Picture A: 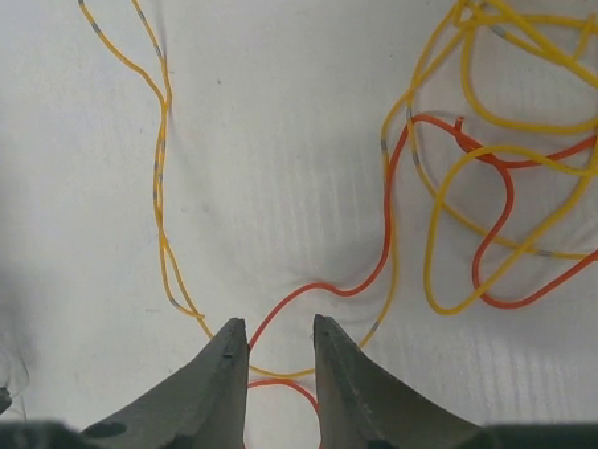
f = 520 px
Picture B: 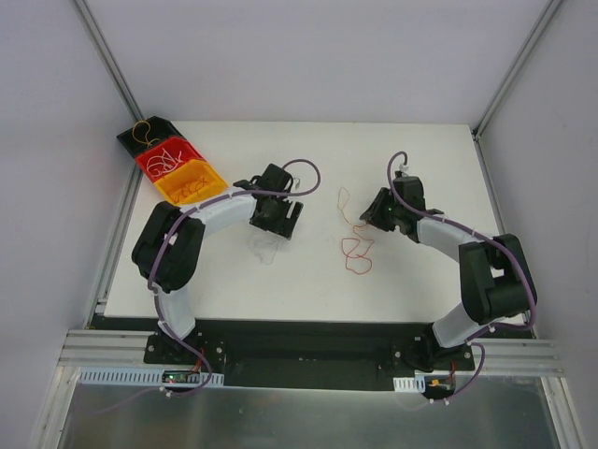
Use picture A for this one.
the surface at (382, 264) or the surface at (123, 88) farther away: surface at (123, 88)
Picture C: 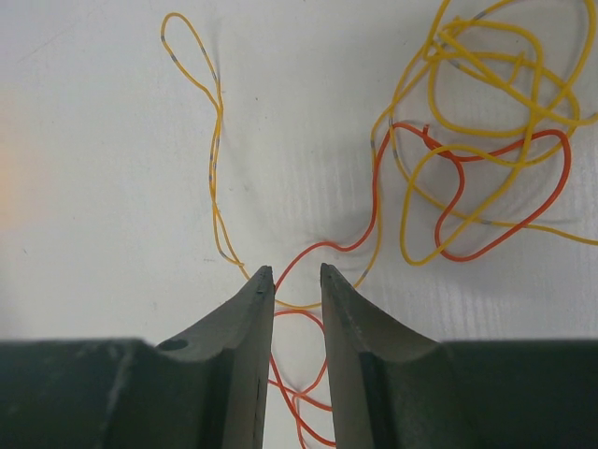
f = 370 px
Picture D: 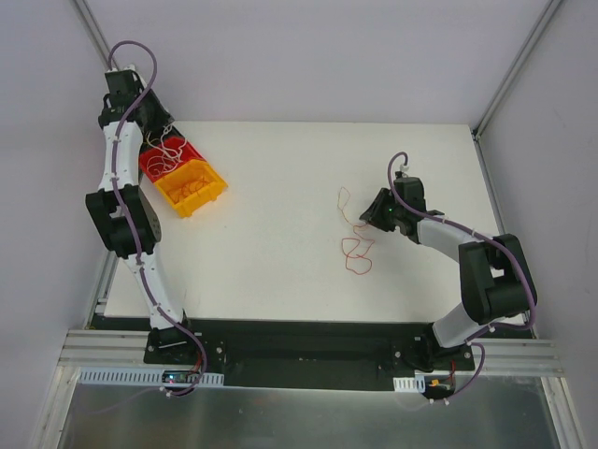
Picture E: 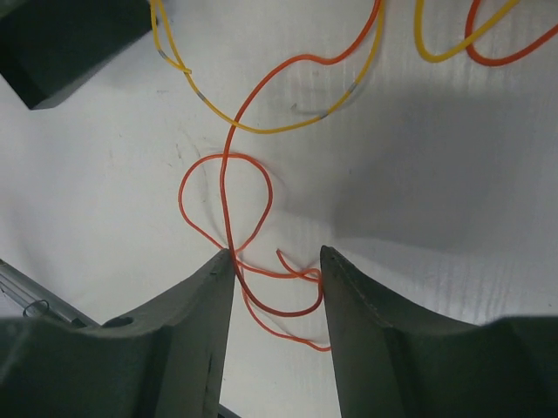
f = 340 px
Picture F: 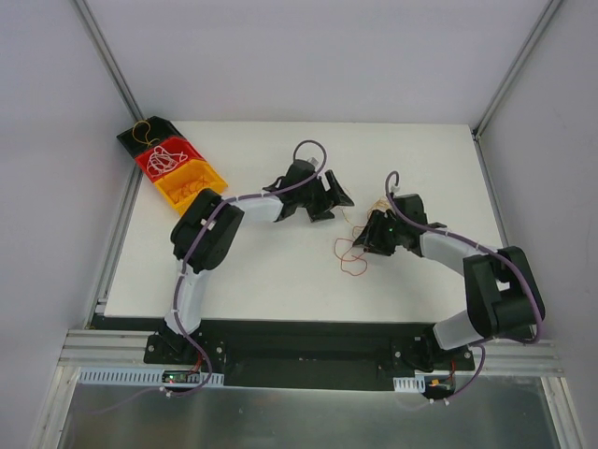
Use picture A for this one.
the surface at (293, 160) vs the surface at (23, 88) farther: surface at (23, 88)
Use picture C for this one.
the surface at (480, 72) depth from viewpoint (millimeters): 134
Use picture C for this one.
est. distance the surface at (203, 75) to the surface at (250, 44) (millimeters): 37
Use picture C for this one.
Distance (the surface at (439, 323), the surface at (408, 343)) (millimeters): 104
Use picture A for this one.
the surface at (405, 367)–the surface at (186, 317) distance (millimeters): 100
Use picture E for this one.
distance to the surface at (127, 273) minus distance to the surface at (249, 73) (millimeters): 159
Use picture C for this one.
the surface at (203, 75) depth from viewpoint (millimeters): 208
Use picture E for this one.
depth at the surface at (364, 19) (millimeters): 114
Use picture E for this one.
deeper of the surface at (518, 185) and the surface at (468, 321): surface at (468, 321)
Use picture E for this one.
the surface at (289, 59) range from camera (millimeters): 136
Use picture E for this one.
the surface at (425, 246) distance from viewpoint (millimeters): 133
